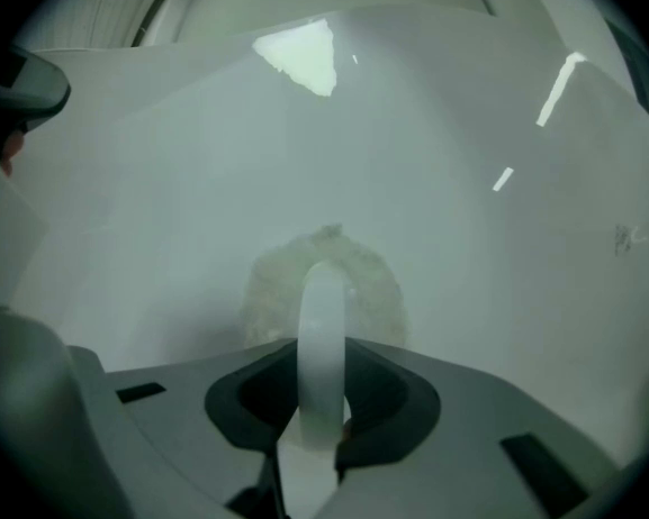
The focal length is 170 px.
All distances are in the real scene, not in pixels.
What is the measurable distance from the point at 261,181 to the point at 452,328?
0.213m

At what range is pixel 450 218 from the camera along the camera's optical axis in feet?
0.403

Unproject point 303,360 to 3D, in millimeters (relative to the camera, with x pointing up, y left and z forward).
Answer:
(-60, 13, 94)

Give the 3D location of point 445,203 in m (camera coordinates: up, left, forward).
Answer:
(0.047, -0.103, 0.121)

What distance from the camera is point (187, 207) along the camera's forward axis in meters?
0.128

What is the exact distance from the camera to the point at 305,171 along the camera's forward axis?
0.126 m

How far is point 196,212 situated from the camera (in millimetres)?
129

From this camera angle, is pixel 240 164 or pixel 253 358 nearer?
pixel 253 358

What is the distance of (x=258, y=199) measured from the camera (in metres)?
0.129

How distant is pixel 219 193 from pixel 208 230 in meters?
0.033

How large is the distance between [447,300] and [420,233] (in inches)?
2.60

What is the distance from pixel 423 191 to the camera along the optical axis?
122 mm

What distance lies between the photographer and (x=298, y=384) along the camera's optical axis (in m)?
0.089

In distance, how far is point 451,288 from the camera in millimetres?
129

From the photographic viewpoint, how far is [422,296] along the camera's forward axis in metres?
0.131

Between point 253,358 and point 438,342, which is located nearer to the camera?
point 253,358

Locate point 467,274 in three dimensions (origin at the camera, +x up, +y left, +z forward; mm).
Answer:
(-15, -129, 126)

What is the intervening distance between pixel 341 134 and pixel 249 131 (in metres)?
0.082

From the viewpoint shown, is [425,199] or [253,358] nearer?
[253,358]

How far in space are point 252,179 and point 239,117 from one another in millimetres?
70

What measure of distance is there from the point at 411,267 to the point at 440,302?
1.72 inches
